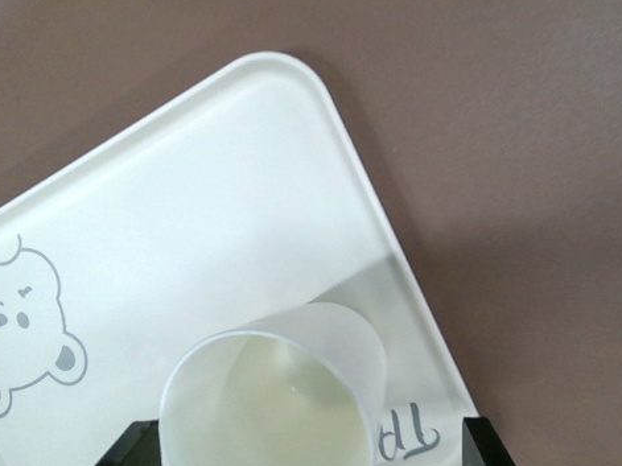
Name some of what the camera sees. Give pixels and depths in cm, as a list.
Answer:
- lettering [411, 433]: 23.6 cm

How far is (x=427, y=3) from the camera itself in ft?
0.718

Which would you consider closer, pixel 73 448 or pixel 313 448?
pixel 313 448

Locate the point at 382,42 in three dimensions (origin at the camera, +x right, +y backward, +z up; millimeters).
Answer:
(32, -226, 84)

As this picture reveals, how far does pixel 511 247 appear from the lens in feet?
0.714

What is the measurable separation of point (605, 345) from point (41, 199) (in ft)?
0.937

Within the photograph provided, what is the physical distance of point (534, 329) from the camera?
0.714 ft

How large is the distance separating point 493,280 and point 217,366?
0.404ft

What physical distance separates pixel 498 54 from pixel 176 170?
159 mm

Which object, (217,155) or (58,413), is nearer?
(217,155)

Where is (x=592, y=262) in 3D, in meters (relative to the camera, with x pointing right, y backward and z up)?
(0.119, -0.208, -0.012)

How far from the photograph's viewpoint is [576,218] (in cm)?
20.8

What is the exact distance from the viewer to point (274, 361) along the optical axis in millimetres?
246

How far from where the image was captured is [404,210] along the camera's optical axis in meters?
0.231

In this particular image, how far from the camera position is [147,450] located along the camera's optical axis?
143mm

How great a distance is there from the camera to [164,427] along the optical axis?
0.594ft

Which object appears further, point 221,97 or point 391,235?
point 221,97

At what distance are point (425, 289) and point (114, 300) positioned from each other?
16.3cm
